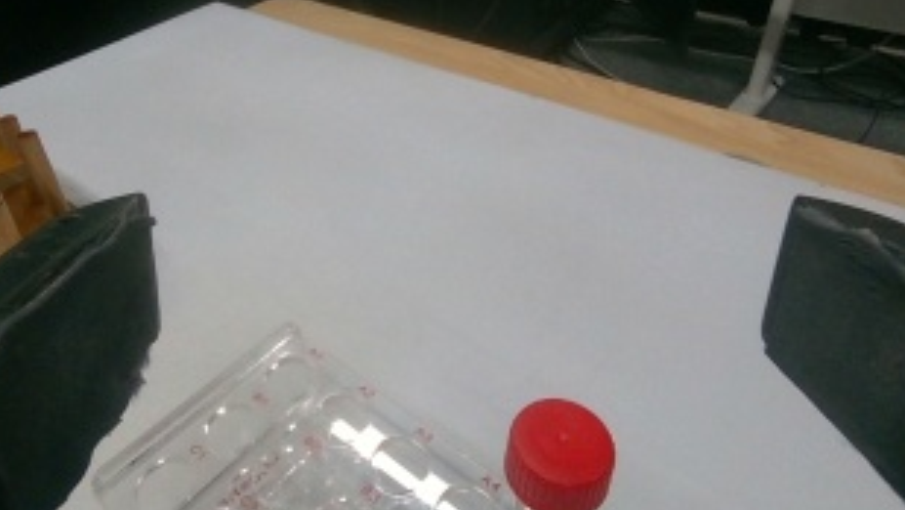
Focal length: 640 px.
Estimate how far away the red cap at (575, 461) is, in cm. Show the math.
True span ~ 2.0 cm
Endpoints: (507, 449), (614, 468)
Apparent span = sqrt((614 - 507)**2 + (468 - 449)**2) = 109 px
Distance from the camera = focal length * true span / apparent span = 640 * 2.0 / 109 = 11.7 cm
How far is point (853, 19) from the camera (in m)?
1.47
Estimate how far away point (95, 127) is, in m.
0.50
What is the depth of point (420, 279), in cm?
34.2
